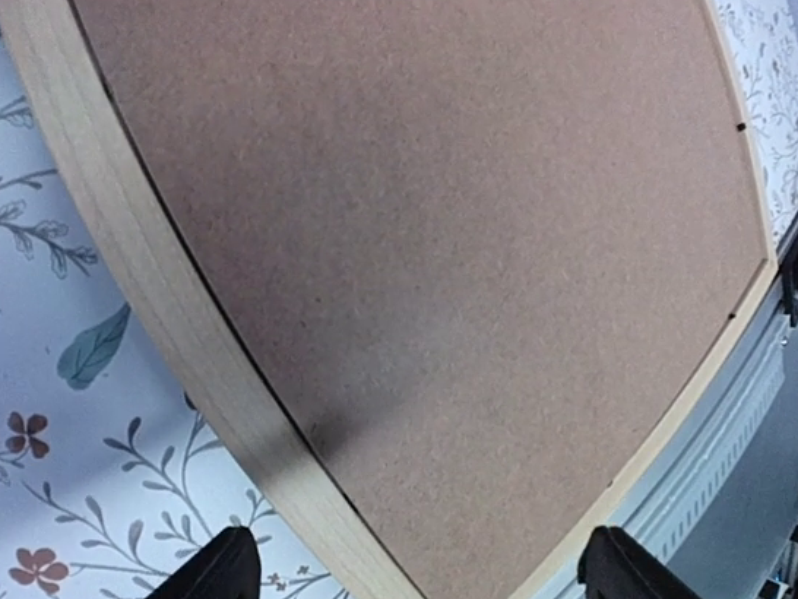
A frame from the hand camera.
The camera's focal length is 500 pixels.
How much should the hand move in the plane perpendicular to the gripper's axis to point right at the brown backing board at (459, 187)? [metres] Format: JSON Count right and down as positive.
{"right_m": 0.011, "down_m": -0.056}

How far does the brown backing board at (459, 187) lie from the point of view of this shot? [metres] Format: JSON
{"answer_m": 0.145}

